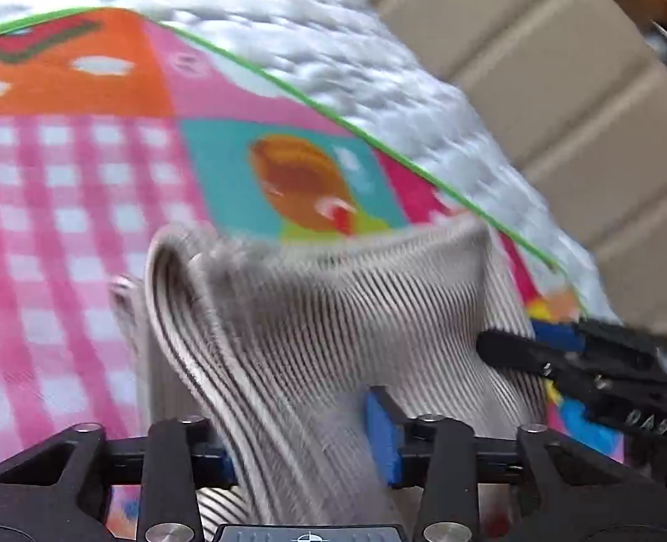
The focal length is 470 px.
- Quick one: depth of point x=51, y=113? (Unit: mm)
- It's roughly 206 mm from the lens.
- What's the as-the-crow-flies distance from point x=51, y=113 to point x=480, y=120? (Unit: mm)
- My estimate is 648 mm.
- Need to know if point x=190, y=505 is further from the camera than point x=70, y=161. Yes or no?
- No.
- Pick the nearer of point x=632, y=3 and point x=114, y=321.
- Point x=114, y=321 is nearer the lens.
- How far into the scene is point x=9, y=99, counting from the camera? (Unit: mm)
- Close to 192 mm.
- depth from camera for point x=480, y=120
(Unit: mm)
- It's 705 mm away.
